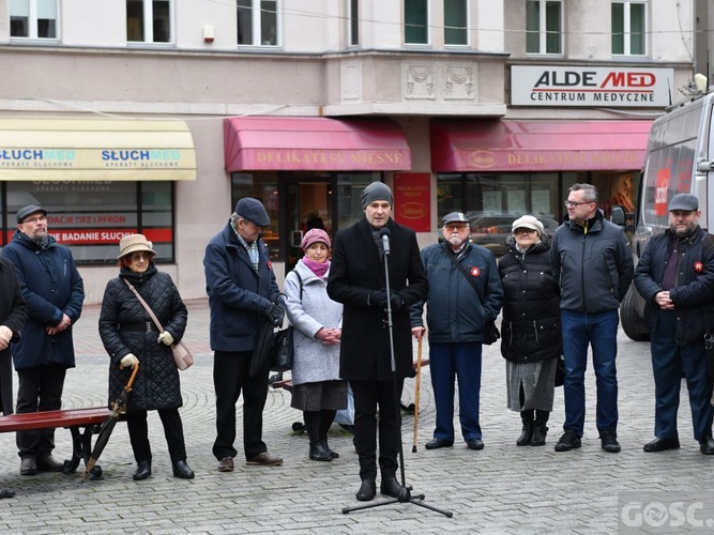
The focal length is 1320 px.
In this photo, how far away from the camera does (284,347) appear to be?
31.3 feet

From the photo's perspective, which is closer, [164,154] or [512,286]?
[512,286]

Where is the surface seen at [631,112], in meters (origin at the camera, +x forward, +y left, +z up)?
(27.37, -5.69, 3.21)

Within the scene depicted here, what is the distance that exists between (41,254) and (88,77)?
582 inches

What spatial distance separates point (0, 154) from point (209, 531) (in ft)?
53.0

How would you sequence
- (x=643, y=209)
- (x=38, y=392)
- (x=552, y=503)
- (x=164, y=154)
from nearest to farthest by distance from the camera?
(x=552, y=503) → (x=38, y=392) → (x=643, y=209) → (x=164, y=154)

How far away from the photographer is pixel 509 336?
391 inches

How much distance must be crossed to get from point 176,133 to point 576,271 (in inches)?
595

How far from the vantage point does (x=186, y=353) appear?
8.87 meters

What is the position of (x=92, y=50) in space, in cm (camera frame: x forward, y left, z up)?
(2340, 470, 385)

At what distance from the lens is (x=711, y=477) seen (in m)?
8.48

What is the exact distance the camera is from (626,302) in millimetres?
15866

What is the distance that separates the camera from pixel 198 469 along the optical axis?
914 cm

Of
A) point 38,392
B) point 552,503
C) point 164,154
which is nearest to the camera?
point 552,503

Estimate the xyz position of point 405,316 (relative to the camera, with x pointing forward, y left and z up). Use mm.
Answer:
(8040, -294, -297)

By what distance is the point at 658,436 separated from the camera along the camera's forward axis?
945 cm

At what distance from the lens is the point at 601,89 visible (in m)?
27.0

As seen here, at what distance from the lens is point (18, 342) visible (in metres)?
9.11

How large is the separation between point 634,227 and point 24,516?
1308 cm

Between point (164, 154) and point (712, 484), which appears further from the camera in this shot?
point (164, 154)

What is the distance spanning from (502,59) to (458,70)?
3.23 ft

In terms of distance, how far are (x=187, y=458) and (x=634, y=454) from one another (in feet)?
10.5

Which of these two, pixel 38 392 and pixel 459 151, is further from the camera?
pixel 459 151
